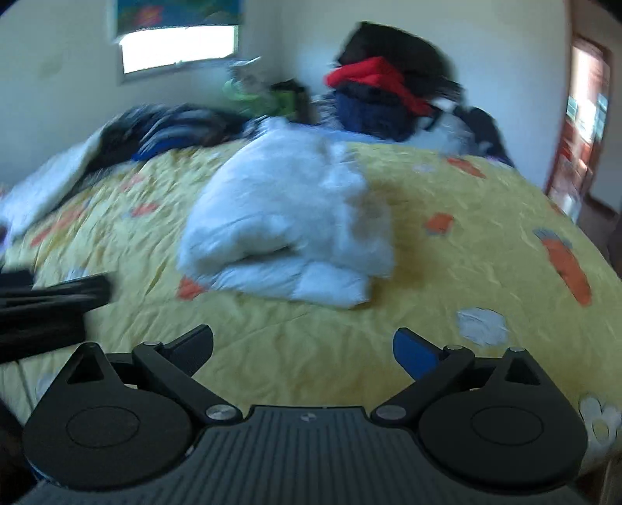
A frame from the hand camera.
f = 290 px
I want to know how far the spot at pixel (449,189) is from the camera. 59.2 cm
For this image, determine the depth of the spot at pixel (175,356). 9.5 cm
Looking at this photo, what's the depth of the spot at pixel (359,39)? 145.6 cm
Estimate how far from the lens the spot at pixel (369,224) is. 32.8 cm
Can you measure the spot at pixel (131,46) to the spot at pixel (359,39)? 165.2 cm
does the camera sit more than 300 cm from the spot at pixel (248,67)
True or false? False
